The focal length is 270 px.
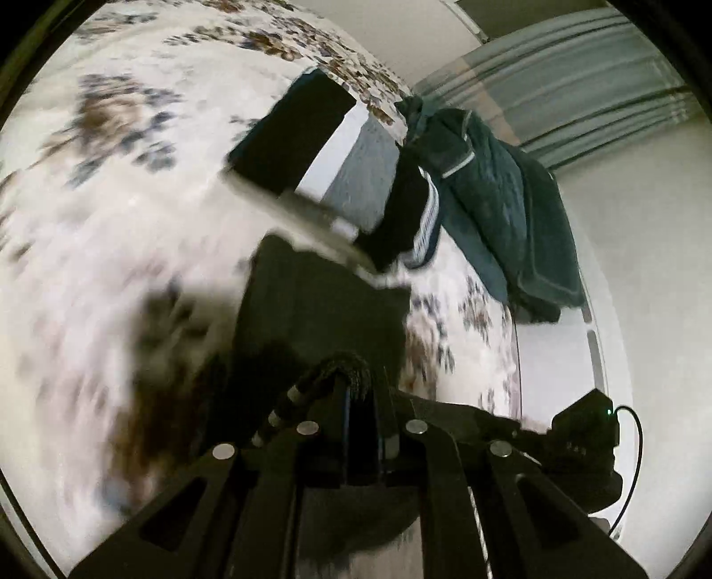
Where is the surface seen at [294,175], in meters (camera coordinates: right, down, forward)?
(-0.073, -0.147, 0.293)

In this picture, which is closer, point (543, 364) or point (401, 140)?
point (401, 140)

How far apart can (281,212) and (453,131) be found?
1.903 feet

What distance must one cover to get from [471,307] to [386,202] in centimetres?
40.5

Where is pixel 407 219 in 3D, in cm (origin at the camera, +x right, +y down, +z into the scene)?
(7.5, -11.9, 38.7)

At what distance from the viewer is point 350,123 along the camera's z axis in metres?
0.333

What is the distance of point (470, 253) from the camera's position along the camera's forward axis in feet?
2.322

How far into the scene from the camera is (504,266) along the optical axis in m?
0.749

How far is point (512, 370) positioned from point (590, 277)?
600mm

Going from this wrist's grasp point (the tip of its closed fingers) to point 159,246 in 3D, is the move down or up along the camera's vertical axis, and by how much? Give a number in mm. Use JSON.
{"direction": "up", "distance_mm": 88}

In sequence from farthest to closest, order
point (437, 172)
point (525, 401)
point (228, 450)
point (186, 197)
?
1. point (525, 401)
2. point (437, 172)
3. point (186, 197)
4. point (228, 450)

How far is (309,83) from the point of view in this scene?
0.302 m

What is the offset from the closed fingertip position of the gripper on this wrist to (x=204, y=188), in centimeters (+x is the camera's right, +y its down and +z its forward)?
(-16.5, -15.6, 11.5)

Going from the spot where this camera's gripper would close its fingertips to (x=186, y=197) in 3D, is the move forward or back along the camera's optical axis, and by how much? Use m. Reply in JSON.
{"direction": "forward", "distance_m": 0.099}

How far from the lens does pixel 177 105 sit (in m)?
0.229

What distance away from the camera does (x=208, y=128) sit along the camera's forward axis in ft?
0.853

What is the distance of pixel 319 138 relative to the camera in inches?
11.82

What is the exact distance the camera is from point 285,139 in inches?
11.23

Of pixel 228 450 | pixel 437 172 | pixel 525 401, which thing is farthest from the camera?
pixel 525 401

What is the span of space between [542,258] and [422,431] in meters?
0.890

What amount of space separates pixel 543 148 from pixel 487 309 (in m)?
1.161

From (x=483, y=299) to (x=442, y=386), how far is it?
0.374m

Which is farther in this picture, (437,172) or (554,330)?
(554,330)

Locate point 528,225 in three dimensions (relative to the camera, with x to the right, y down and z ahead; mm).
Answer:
(556, -244, 737)

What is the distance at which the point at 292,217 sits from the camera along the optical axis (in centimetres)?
32.2

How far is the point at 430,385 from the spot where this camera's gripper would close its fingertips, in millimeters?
347
